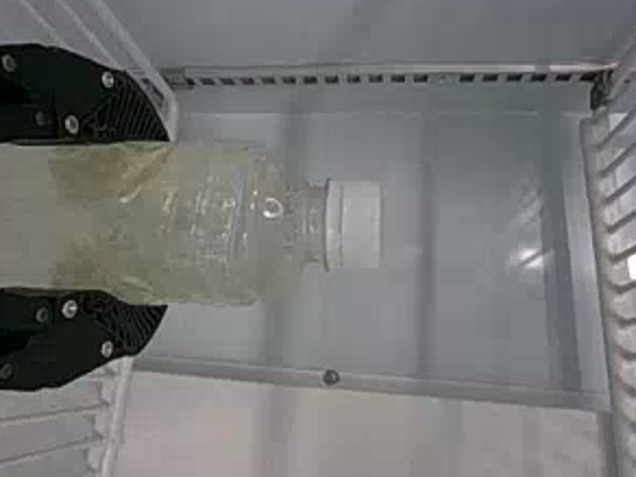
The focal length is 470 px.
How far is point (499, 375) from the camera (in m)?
0.278
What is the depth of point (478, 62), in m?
0.281
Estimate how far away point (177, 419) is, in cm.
27.5
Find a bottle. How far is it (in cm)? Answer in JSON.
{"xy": [160, 223], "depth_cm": 14.1}
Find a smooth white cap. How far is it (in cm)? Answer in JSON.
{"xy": [351, 197], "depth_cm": 15.4}
